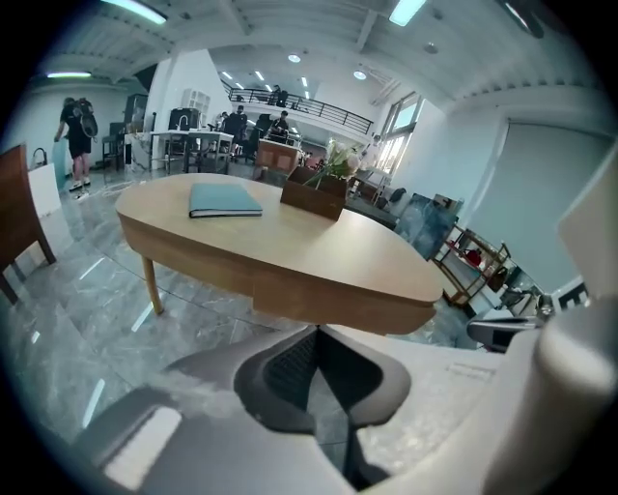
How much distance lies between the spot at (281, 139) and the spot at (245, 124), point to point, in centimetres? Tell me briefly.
A string stretched from the spot at (281, 139) to the spot at (245, 124) would measure 89.9 centimetres.
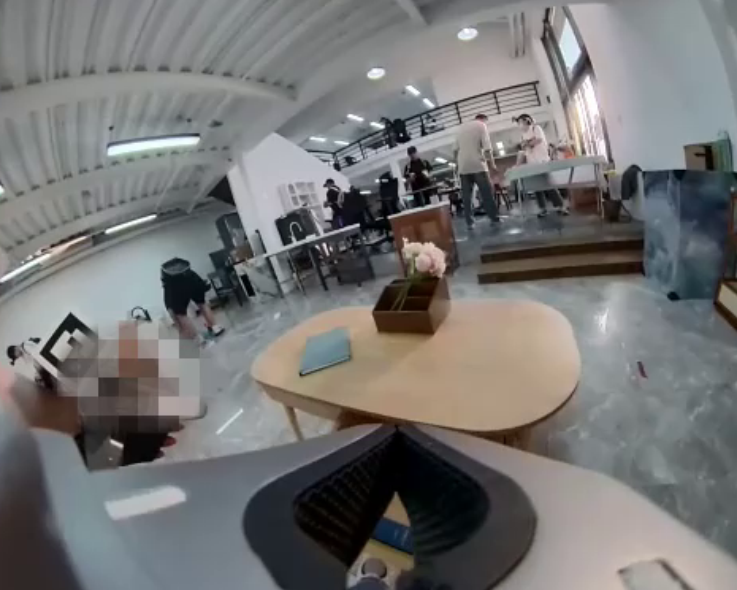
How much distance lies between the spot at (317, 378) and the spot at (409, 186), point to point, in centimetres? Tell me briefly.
A string stretched from the spot at (317, 378) to the spot at (409, 186) would measure 384.6 centimetres.
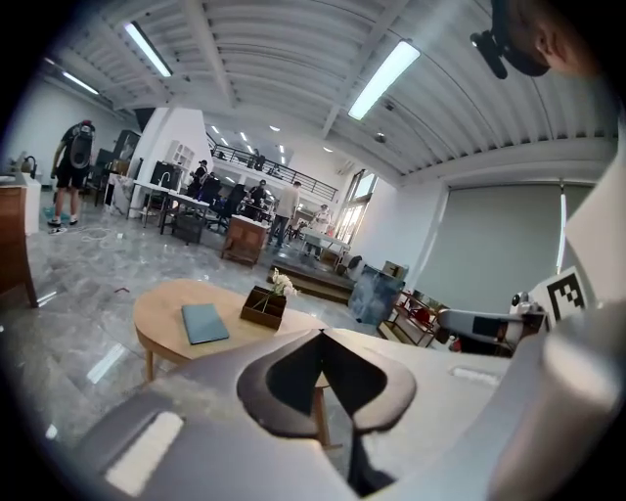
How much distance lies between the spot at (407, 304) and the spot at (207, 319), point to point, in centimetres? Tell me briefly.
A string stretched from the spot at (407, 304) to the spot at (207, 319) would measure 241.9 centimetres.
